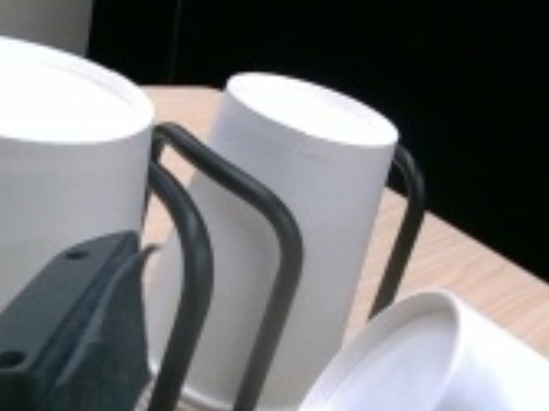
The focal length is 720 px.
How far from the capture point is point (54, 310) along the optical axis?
7.7 centimetres

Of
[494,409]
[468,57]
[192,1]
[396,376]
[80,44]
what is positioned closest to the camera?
[494,409]

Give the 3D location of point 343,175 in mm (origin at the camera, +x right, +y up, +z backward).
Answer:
(19, 8, -199)

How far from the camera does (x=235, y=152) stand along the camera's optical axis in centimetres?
20.3

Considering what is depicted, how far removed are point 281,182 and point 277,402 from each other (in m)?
0.075

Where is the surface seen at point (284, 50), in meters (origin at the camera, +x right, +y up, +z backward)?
(0.021, 0.307, -1.438)

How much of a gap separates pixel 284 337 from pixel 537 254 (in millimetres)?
1000

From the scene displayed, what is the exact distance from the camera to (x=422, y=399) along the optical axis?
125 mm

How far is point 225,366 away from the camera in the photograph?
8.51 inches

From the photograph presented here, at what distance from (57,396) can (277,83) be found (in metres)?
0.175

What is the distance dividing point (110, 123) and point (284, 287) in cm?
7.2

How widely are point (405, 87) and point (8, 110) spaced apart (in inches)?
46.34

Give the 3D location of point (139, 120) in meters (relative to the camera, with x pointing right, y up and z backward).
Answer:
(-0.026, 0.017, -0.143)

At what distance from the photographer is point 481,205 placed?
117.9cm

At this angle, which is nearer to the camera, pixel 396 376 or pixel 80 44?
pixel 396 376

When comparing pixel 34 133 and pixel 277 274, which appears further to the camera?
pixel 277 274

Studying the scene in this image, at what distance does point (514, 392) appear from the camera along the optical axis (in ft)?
0.391

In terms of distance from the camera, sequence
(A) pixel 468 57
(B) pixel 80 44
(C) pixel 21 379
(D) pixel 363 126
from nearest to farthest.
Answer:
1. (C) pixel 21 379
2. (D) pixel 363 126
3. (A) pixel 468 57
4. (B) pixel 80 44

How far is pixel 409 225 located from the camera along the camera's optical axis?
9.49 inches

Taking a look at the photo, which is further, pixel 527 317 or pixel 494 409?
pixel 527 317

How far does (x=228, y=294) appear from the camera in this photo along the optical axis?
0.209 meters

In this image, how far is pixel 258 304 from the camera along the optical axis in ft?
0.685

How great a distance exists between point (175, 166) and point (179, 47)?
1.117 meters
